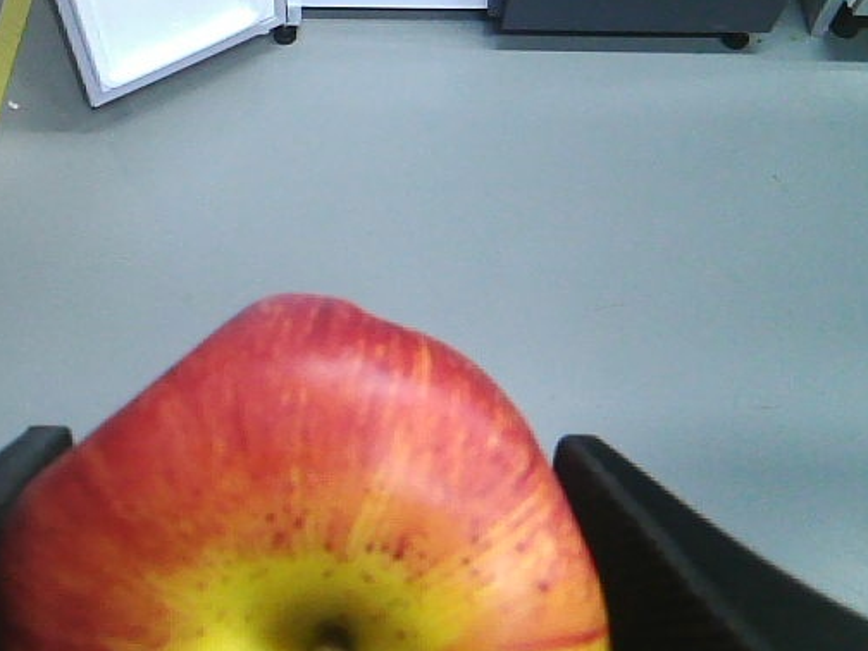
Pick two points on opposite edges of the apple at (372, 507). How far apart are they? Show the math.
True size ≈ 6.2 cm
Endpoints: (14, 507), (567, 507)
Size in the image = 567 − 14 = 553 px
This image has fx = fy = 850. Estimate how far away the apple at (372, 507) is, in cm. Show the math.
Distance from the camera = focal length × true size / size in the image = 850 × 6.2 / 553 = 9.5 cm
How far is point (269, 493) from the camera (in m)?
0.089
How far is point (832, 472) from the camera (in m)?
1.114
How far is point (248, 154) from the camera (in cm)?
140.9
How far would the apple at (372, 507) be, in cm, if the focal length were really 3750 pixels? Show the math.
Distance from the camera = focal length × true size / size in the image = 3750 × 6.2 / 553 = 42.0 cm
